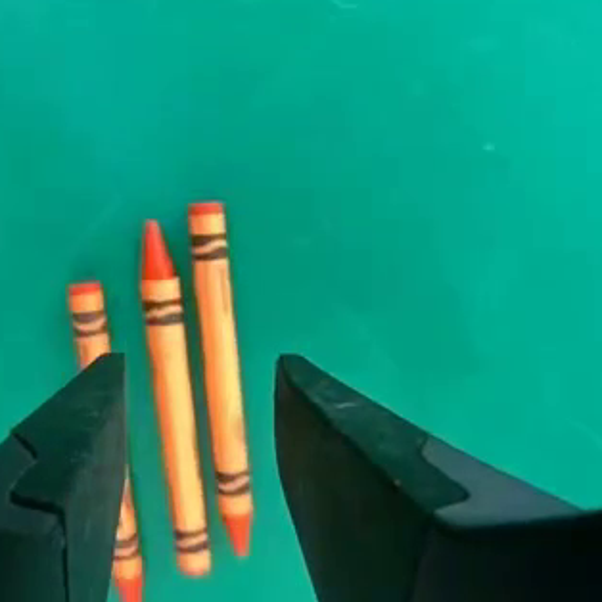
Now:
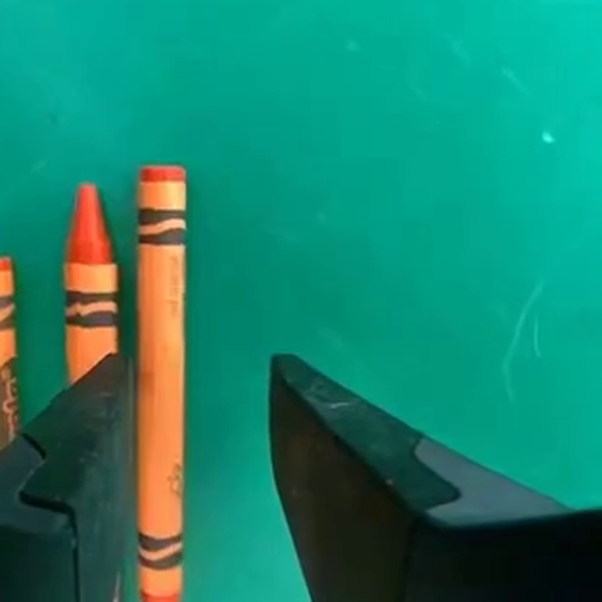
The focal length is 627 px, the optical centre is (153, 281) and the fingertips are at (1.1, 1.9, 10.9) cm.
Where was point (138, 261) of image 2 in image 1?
[195, 274]
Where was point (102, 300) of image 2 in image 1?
[171, 305]
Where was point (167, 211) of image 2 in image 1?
[212, 235]
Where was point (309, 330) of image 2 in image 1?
[338, 318]
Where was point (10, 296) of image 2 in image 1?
[102, 309]
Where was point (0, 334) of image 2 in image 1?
[98, 338]
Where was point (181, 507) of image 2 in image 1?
[245, 450]
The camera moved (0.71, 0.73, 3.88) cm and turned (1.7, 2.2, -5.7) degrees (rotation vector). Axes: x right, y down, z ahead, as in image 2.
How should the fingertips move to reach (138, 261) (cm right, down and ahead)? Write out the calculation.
In image 1: (195, 274)
Lens distortion: small
With the camera's turn undone = (195, 274) rotated by (-1.7, -2.2, 5.7) degrees = (170, 296)
Disparity in y = 296 - 261 = 35 px
Pixels from centre = 296 - 281 = 15 px
Depth = (focal length * move down - pixels from centre * move ahead) / disparity = (627 * 0.73 - 15 * 3.88) / 35 = (457.71 - 58.2) / 35 = 399.51 / 35 = 11.4 cm
Right of the camera = (x - centre x) * depth / focal length = (138 - 153) * 11.4 / 627 = -0.3 cm
Down from the camera = (y - centre y) * depth / focal length = (261 - 281) * 11.4 / 627 = -0.4 cm
From the fingertips = (right, down, depth) - fingertips = (-0.3, -0.4, 11.4) - (1.1, 1.9, 10.9) = (-1.4, -2.3, 0.5) cm
Is that point where the fingertips would close? no
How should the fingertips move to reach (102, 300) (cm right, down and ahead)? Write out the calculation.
In image 1: (171, 305)
Lens distortion: small
With the camera's turn undone = (171, 305) rotated by (-1.7, -2.2, 5.7) degrees = (144, 324)
Disparity in x = 144 - 102 = 42 px
Pixels from centre = 144 - 153 = -9 px
Depth = (focal length * move right - pixels from centre * move ahead) / disparity = (627 * 0.71 - (-9) * 3.88) / 42 = (445.17 - (-34.92)) / 42 = 480.09 / 42 = 11.4 cm
Right of the camera = (x - centre x) * depth / focal length = (102 - 153) * 11.4 / 627 = -0.9 cm
Down from the camera = (y - centre y) * depth / focal length = (300 - 281) * 11.4 / 627 = 0.3 cm
From the fingertips = (right, down, depth) - fingertips = (-0.9, 0.3, 11.4) - (1.1, 1.9, 10.9) = (-2.0, -1.6, 0.5) cm
Is that point where the fingertips would close? maybe
